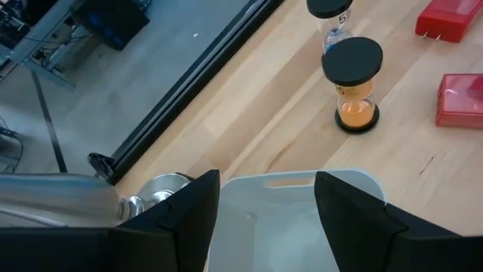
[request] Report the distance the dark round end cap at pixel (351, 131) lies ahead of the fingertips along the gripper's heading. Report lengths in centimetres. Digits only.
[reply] 16.3
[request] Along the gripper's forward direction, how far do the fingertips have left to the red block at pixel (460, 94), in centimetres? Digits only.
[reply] 12.5
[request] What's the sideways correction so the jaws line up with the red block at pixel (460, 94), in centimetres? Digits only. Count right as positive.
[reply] 18.7
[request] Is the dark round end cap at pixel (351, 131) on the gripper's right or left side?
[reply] right
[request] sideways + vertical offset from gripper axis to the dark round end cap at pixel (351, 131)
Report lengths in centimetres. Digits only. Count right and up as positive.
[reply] 11.0, -3.0
